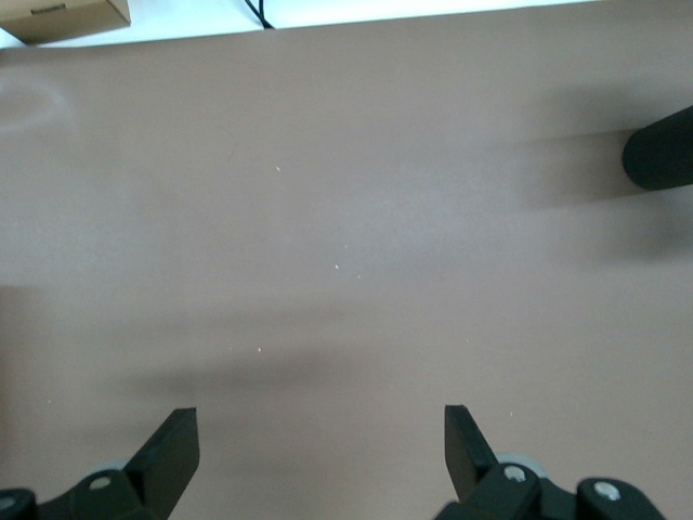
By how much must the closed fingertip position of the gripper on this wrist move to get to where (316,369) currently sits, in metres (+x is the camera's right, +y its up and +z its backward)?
(-0.039, -0.105, -0.474)

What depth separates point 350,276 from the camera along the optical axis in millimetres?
632

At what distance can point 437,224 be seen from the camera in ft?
2.051

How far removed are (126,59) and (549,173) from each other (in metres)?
0.665

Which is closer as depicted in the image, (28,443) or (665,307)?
(665,307)

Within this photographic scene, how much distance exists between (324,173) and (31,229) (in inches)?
18.37

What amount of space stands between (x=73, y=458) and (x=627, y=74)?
3.376 feet

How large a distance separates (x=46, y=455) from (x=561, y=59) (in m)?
0.998

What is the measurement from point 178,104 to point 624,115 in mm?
667

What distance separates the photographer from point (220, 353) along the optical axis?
643 millimetres

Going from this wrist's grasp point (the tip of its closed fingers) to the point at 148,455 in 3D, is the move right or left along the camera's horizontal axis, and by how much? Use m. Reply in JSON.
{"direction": "left", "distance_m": 0.045}

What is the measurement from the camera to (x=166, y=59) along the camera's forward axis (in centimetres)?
63.6

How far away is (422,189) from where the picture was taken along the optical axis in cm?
62.5

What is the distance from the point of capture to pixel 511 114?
0.617 metres

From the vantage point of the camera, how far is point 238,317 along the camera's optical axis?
0.641m

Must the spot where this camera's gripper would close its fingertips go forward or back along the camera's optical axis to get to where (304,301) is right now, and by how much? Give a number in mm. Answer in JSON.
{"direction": "forward", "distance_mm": 472}

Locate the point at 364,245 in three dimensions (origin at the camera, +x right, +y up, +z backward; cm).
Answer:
(2.3, 2.4, -63.0)

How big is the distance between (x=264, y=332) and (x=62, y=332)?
1.056 ft

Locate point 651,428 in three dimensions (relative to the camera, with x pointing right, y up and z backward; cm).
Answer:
(45.0, -24.9, -61.9)

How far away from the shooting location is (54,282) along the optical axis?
650mm

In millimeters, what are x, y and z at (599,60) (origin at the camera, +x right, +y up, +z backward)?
(367, 296, -609)

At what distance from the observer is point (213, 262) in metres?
0.640

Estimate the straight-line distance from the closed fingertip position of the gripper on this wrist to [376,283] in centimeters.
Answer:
47.1
